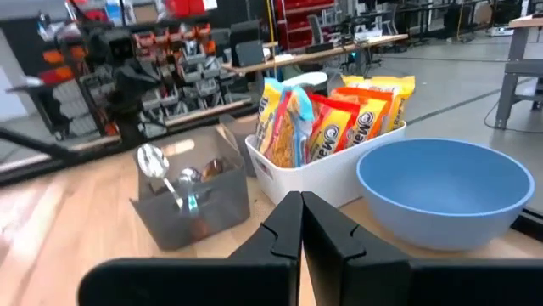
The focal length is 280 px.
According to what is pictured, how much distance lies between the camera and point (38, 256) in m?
0.284

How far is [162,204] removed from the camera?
10.31 inches

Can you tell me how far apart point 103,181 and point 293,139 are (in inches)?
11.25

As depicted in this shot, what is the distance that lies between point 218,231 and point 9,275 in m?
0.207

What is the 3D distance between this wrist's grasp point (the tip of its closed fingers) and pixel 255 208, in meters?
0.204

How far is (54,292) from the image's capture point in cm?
24.5

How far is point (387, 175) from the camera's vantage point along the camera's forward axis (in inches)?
11.72

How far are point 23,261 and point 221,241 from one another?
208 mm

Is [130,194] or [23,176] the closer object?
[130,194]

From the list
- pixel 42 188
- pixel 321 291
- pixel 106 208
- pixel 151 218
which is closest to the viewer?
pixel 321 291

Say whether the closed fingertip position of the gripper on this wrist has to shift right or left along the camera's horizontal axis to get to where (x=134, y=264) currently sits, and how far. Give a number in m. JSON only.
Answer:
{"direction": "left", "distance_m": 0.028}

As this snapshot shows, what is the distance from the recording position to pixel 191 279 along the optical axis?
0.116ft

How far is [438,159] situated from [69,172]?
516 mm

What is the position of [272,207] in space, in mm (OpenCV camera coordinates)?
(0, 58, 305)

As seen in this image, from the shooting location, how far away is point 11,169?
45.7cm

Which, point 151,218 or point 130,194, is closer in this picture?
point 151,218

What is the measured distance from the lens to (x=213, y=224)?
0.281m

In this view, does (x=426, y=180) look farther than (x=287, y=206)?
Yes

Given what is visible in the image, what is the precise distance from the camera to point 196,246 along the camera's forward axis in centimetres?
27.2

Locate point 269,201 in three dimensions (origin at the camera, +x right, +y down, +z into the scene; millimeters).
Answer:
(-4, 52, 315)

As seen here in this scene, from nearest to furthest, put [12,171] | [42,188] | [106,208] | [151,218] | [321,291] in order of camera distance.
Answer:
[321,291] → [151,218] → [106,208] → [42,188] → [12,171]

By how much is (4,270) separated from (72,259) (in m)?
0.067

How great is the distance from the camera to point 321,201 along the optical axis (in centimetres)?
9.4

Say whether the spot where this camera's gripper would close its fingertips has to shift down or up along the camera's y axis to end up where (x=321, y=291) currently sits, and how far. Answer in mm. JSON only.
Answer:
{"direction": "down", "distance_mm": 20}

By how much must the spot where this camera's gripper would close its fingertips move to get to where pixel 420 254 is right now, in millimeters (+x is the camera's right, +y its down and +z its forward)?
(114, 65, 121)

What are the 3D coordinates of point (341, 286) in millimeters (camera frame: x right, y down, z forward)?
(15, 29, 61)
